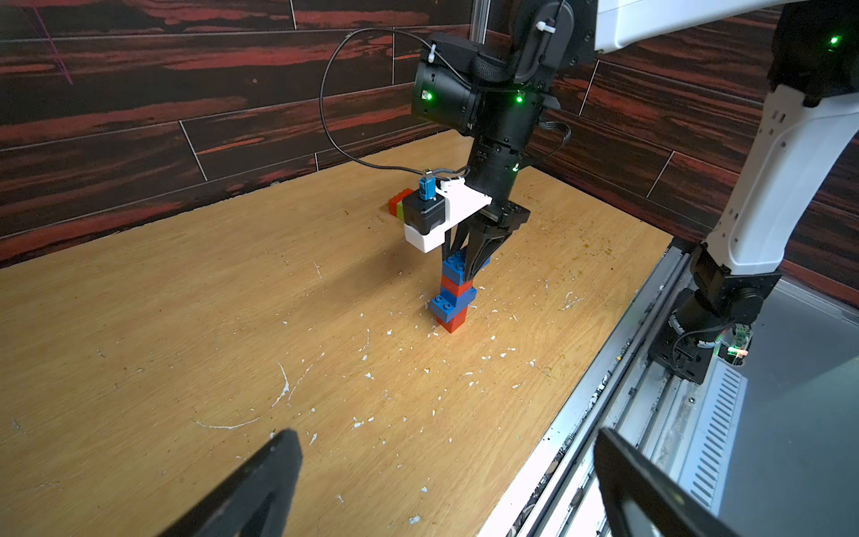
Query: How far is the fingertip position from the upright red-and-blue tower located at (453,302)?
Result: My estimate: 30.7 cm.
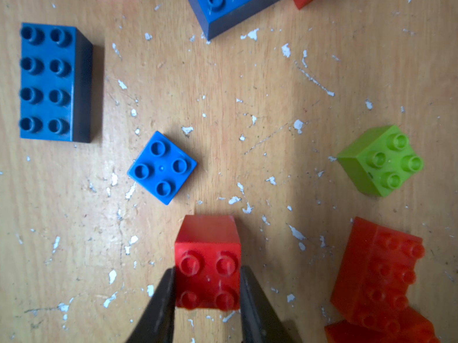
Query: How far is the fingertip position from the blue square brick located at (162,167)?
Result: My estimate: 6.0 cm.
